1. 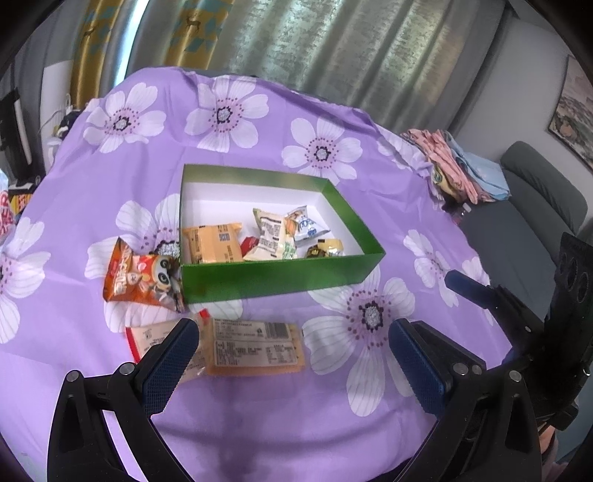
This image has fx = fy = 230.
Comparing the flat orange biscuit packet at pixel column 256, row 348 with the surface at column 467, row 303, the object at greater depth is the surface at column 467, row 303.
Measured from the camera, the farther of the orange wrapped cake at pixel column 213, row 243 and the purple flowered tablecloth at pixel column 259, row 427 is the orange wrapped cake.
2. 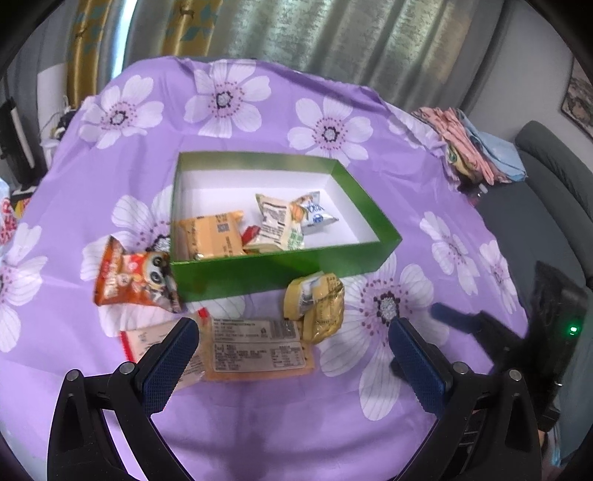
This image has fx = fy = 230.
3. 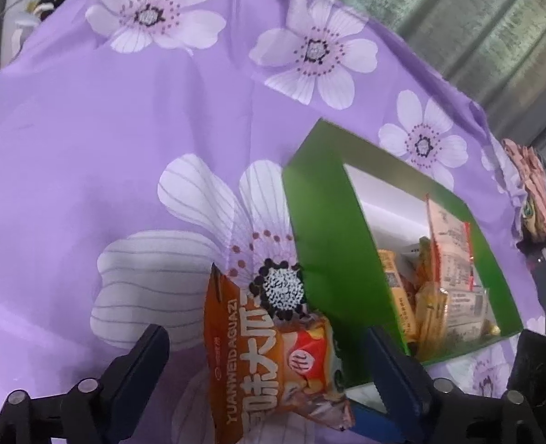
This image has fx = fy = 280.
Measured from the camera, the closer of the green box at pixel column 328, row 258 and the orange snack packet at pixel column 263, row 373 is the orange snack packet.
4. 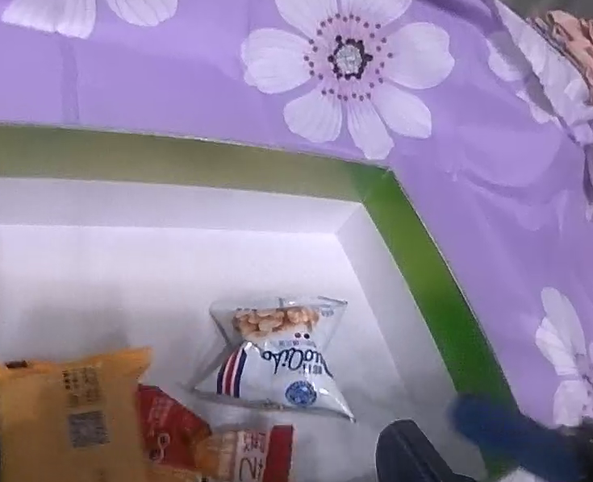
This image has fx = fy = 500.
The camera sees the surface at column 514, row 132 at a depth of 57.2 cm.
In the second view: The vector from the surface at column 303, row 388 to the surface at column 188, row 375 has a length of 10.8 cm.
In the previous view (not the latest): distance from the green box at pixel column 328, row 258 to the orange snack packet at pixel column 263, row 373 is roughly 9.7 cm
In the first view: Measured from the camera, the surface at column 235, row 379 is 19.5 cm away.
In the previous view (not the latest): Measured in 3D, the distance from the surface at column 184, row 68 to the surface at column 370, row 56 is 34.8 cm.
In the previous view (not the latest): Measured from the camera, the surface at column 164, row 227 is 16.8 cm away.
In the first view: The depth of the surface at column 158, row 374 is 6.5 cm.
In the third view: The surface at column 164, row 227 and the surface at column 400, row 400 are 15.6 cm apart.
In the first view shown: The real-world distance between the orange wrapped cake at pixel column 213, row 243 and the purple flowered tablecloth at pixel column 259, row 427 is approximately 21.0 cm.
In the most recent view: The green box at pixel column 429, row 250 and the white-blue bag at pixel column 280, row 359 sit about 12.8 cm from each other.
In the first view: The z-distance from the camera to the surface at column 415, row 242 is 54.7 cm.
